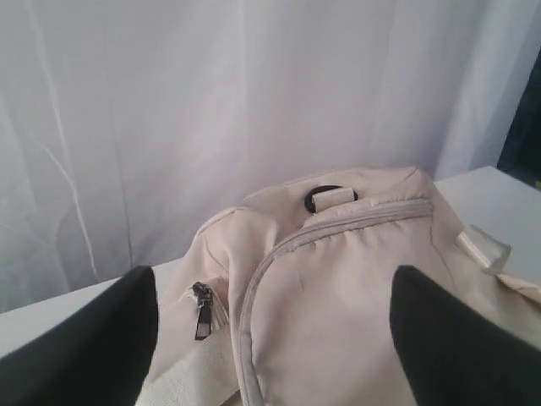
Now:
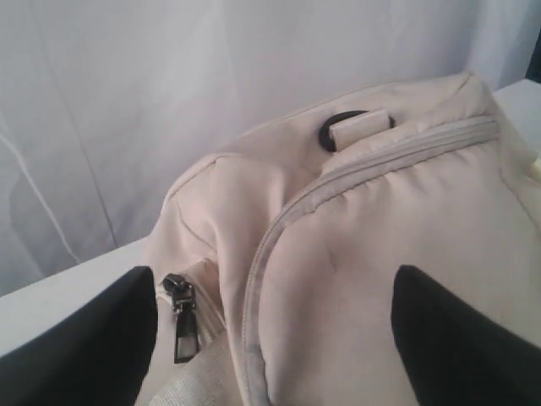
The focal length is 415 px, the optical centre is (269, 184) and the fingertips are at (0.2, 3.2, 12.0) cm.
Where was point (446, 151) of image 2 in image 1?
[388, 221]
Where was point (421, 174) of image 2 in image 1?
[368, 234]
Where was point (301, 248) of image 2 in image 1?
[283, 273]
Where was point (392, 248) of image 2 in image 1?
[342, 280]
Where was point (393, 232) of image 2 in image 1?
[344, 270]
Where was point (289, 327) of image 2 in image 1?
[270, 321]
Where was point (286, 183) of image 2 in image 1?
[278, 231]
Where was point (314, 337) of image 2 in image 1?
[285, 329]
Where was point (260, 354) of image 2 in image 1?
[250, 336]
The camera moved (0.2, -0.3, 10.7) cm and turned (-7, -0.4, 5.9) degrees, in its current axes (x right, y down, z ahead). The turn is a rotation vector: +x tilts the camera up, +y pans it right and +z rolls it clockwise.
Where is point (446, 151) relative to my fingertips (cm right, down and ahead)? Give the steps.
Same point in image 1: (388, 221)
Lens distortion: small
Corrected for the turn = (388, 221) rotated by (7, 0.4, -5.9) degrees = (392, 158)
Shift in x = 392 − 446 = -54 px
Pixels from centre = 392 − 269 = 123 px
Depth = (focal length × move right − pixels from centre × move ahead) ÷ shift = (415 × 0.2 − 123 × 10.7) ÷ (-54) = (83 − 1316.1) ÷ (-54) = -1233.1 ÷ (-54) = 22.8 cm
Right of the camera = (x − centre x) × depth ÷ focal length = (446 − 269) × 22.8 ÷ 415 = 9.7 cm
Down from the camera = (y − centre y) × depth ÷ focal length = (151 − 184) × 22.8 ÷ 415 = -1.8 cm
Offset = (right, down, depth) − fingertips = (9.7, -1.8, 22.8) − (0.2, 3.2, 12.0) = (9.5, -5.0, 10.8) cm
If I closed now, would that point be between the fingertips? no
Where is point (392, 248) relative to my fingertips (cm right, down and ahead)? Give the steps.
Same point in image 1: (342, 280)
Lens distortion: small
Corrected for the turn = (342, 280) rotated by (7, 0.4, -5.9) degrees = (350, 220)
Shift in x = 350 − 392 = -42 px
Pixels from centre = 350 − 269 = 81 px
Depth = (focal length × move right − pixels from centre × move ahead) ÷ shift = (415 × 0.2 − 81 × 10.7) ÷ (-42) = (83 − 866.7) ÷ (-42) = -783.7 ÷ (-42) = 18.7 cm
Right of the camera = (x − centre x) × depth ÷ focal length = (392 − 269) × 18.7 ÷ 415 = 5.5 cm
Down from the camera = (y − centre y) × depth ÷ focal length = (248 − 184) × 18.7 ÷ 415 = 2.9 cm
Offset = (right, down, depth) − fingertips = (5.5, 2.9, 18.7) − (0.2, 3.2, 12.0) = (5.3, -0.3, 6.7) cm
If I closed now, would that point be between the fingertips? no
